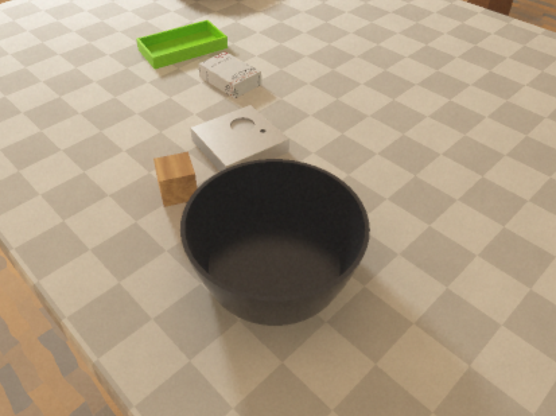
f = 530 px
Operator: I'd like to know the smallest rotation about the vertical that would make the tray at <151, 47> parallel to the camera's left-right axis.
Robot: 32°
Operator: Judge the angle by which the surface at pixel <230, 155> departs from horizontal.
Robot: 1°
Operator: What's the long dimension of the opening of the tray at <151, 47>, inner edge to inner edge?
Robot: 10 cm
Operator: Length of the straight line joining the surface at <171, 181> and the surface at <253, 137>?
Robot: 11 cm
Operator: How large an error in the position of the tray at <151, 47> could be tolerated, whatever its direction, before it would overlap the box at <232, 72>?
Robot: 4 cm
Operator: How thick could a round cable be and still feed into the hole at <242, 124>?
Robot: 3 cm
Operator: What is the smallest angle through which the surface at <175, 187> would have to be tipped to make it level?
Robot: 90°
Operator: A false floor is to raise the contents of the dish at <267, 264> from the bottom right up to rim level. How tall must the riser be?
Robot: 5 cm
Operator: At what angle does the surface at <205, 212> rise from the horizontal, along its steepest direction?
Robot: 75°
